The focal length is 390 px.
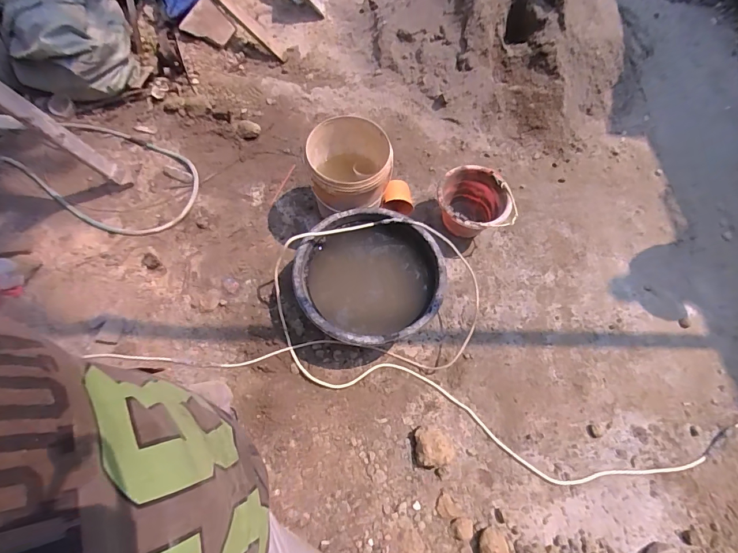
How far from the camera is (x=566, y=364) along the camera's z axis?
142.9 cm

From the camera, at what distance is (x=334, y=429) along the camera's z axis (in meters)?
1.270

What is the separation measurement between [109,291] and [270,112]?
40.19 inches

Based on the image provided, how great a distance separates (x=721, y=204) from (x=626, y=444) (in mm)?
1162

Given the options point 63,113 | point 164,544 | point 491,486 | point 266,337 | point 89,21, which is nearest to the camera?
point 164,544

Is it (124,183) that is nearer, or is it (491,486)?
(491,486)

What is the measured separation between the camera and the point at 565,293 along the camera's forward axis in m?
1.552

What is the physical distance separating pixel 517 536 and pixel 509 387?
44.4 cm

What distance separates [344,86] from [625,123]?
4.435ft

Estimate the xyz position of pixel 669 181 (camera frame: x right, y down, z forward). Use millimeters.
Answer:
(1350, -428, 1756)

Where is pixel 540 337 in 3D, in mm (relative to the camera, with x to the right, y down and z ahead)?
(648, 232, 1477)

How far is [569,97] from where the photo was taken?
179.2cm

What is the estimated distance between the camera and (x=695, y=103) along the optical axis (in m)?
1.922

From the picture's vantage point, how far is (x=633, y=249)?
163.3cm

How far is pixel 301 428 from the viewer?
125.6cm

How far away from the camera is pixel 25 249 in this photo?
59.52 inches

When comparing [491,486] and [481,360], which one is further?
[481,360]

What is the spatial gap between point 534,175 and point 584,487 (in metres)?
1.249

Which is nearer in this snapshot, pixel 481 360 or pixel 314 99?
pixel 481 360

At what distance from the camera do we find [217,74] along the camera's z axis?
1.872m

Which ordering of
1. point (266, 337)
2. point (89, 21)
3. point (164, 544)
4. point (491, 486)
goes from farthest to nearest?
point (89, 21)
point (266, 337)
point (491, 486)
point (164, 544)

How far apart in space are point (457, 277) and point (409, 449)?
66.0 cm

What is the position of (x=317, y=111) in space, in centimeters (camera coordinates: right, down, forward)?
(-24.9, -79.6, 188.4)
